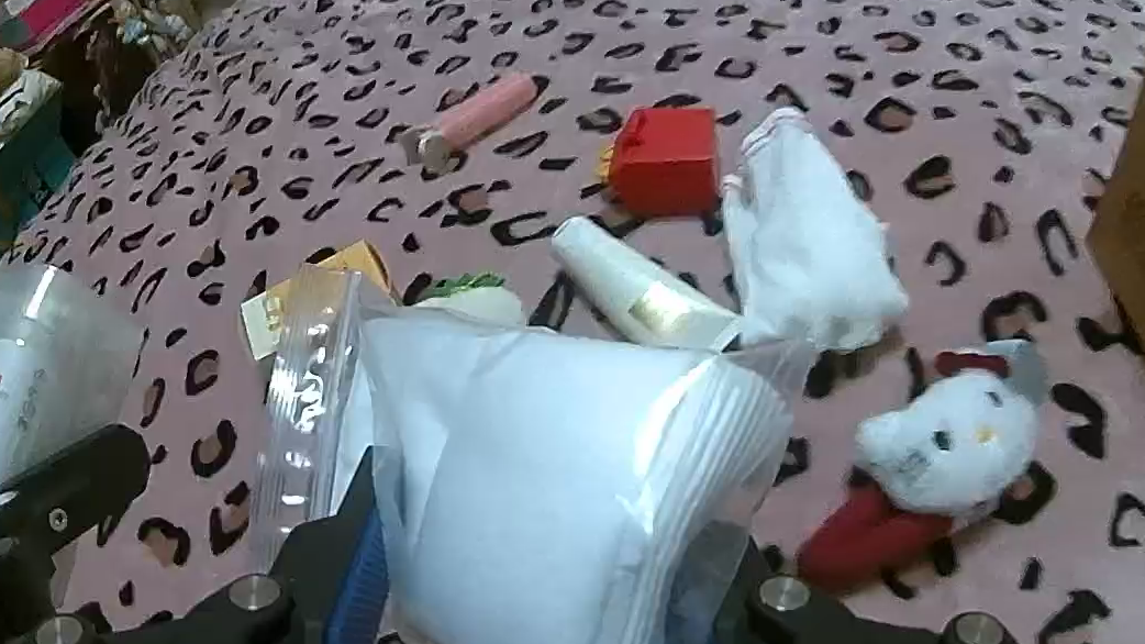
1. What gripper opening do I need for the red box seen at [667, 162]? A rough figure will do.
6 centimetres.
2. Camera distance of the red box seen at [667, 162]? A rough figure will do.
34 centimetres.
